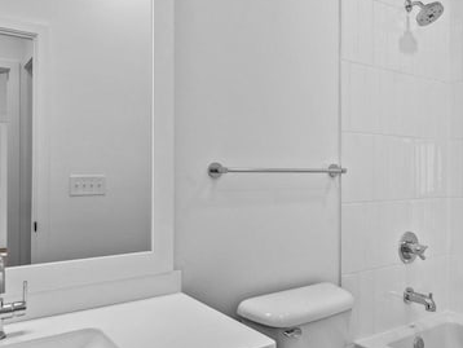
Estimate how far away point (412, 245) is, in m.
2.121
